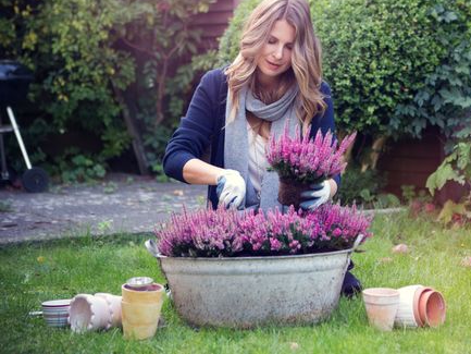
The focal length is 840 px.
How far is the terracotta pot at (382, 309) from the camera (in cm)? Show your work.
Opposite edges: (380, 287), (380, 330)
Actual size ≈ 16.7 cm
Apparent size = 330 − 287 = 43 px
Depth = focal length × actual size ÷ apparent size = 840 × 16.7 ÷ 43 = 326.2 cm
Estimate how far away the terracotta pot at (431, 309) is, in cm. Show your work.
Opposite edges: (431, 288), (431, 327)
Actual size ≈ 15.5 cm
Apparent size = 327 − 288 = 39 px
Depth = focal length × actual size ÷ apparent size = 840 × 15.5 ÷ 39 = 333.8 cm
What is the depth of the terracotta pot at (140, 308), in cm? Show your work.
Opposite edges: (150, 284), (150, 338)
Actual size ≈ 20.2 cm
Apparent size = 338 − 284 = 54 px
Depth = focal length × actual size ÷ apparent size = 840 × 20.2 ÷ 54 = 314.2 cm
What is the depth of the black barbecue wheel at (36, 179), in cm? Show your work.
Opposite edges: (20, 180), (49, 180)
Actual size ≈ 26.1 cm
Apparent size = 49 − 20 = 29 px
Depth = focal length × actual size ÷ apparent size = 840 × 26.1 ÷ 29 = 756.0 cm
